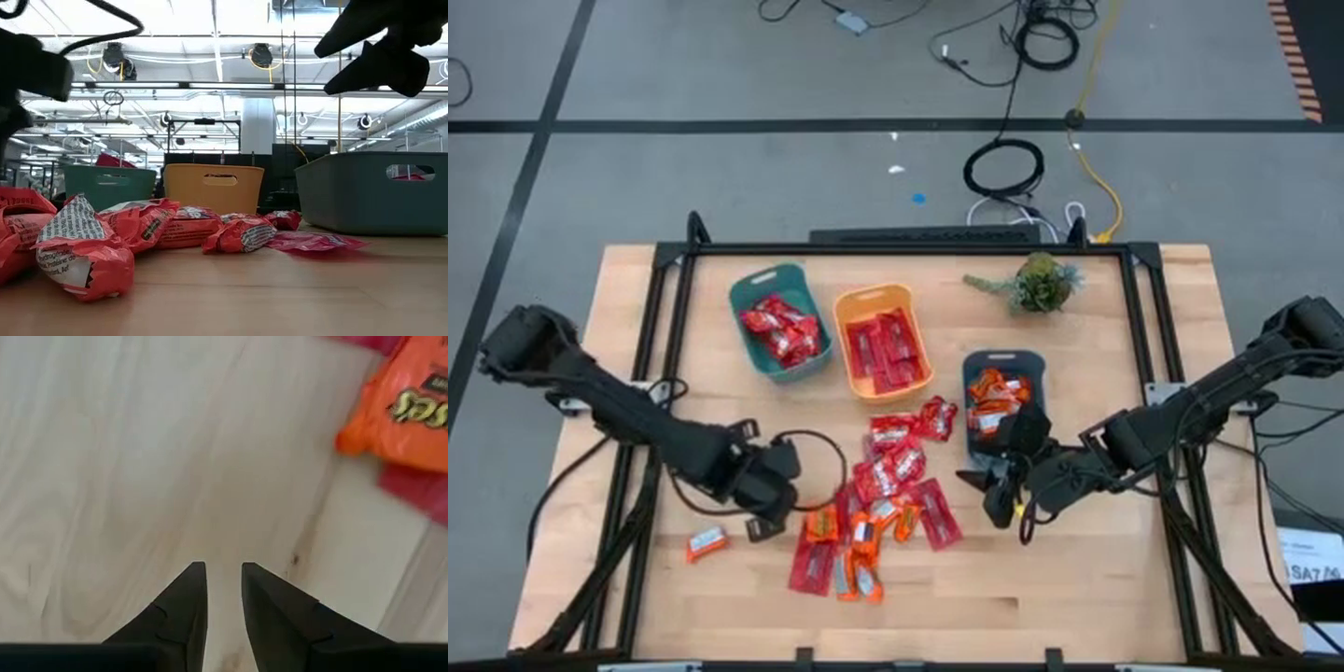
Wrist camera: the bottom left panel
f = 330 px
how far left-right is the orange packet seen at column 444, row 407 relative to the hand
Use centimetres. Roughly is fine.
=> I'd say 8cm to the right.
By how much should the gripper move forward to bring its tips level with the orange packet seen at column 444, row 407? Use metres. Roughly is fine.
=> Close to 0.02m.
